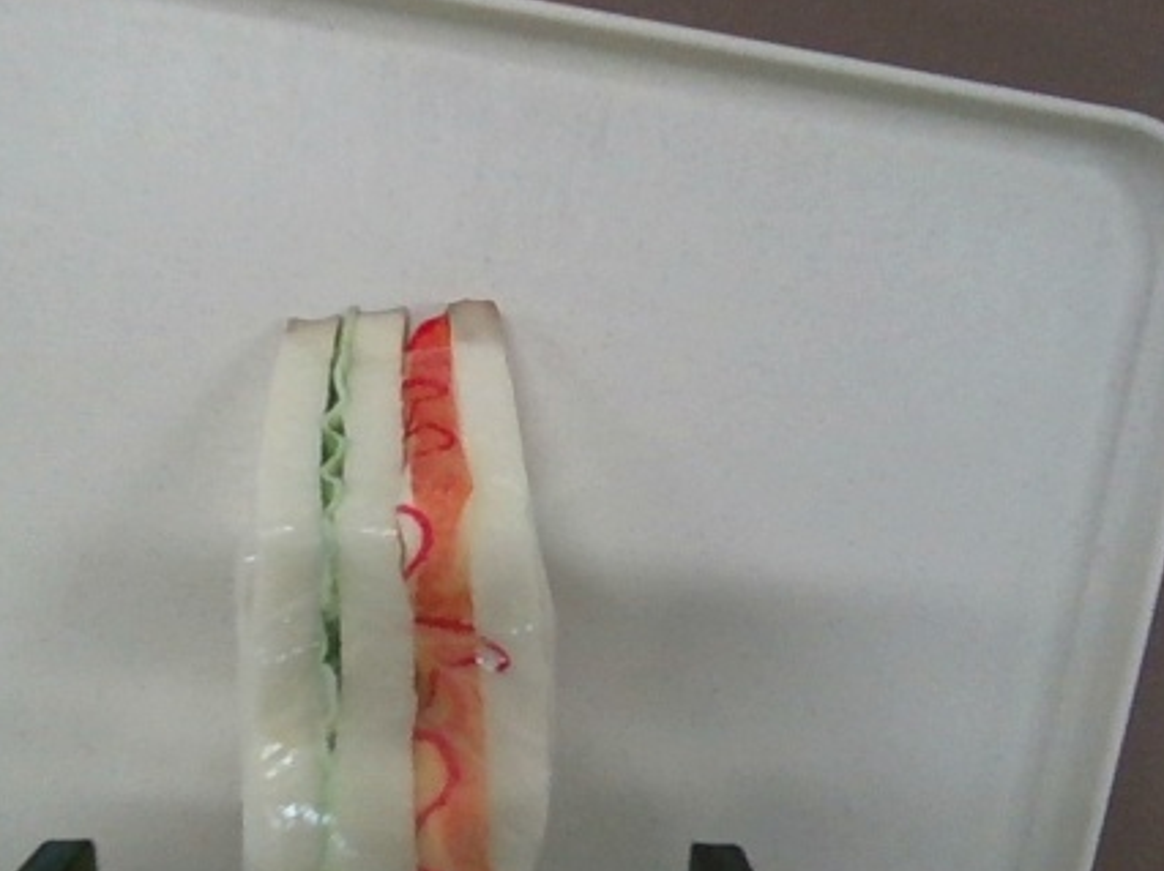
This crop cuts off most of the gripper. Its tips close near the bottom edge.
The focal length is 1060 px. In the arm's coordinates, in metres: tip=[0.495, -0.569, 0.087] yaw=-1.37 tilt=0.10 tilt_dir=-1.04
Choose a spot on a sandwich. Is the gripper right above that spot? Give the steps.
Sandwich: at (394, 675)
Going straight down, the gripper lands at: (401, 863)
Offset right in the image ≈ 0.000 m
Offset up in the image ≈ 0.029 m
Image right, in the arm's axes = (cos(yaw), sin(yaw)) = (cos(-1.37), sin(-1.37)) = (0.199, -0.980)
Image up, in the arm's axes = (-sin(yaw), cos(yaw)) = (0.980, 0.199)
Move = offset right × image right + offset up × image up = 0.000 × (0.199, -0.980) + 0.029 × (0.980, 0.199) = (0.028, 0.006) m
Target = tip + move = (0.495, -0.569) + (0.028, 0.006) = (0.523, -0.563) m
Distance to move = √(0.028² + 0.006²) = 0.029 m
Lined up (within 0.02 m)? 0.029 ≥ 0.02, so no
